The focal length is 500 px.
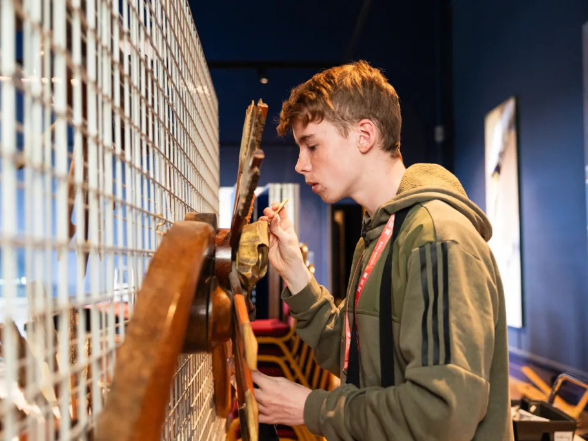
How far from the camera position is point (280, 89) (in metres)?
5.30

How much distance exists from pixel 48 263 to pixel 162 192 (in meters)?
0.36

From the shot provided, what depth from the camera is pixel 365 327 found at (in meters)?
0.86

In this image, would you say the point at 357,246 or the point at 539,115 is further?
the point at 539,115

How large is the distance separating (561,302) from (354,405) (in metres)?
2.73

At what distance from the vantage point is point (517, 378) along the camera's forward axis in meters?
3.61

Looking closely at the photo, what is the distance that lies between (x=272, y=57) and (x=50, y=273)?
463cm

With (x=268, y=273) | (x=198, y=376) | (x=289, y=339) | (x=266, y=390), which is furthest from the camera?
(x=268, y=273)

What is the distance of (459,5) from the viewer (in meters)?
4.68

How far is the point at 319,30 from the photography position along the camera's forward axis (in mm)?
4332

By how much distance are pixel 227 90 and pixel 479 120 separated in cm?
248

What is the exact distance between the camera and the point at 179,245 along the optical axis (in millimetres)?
342

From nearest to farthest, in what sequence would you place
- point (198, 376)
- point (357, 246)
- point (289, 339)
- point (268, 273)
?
point (198, 376) < point (357, 246) < point (289, 339) < point (268, 273)

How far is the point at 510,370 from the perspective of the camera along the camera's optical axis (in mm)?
3717

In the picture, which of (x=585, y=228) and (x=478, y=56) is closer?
(x=585, y=228)

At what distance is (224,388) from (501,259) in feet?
11.9

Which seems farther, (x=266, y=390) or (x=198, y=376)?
(x=198, y=376)

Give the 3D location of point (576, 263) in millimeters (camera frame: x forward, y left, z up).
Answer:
(2866, -1592, -244)

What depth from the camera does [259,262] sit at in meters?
0.55

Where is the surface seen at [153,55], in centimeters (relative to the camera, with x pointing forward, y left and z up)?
(61, 17, 20)

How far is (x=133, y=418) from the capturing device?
0.28 metres

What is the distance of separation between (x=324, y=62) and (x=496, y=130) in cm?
169

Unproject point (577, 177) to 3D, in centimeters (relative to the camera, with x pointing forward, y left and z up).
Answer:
(288, -160, 24)
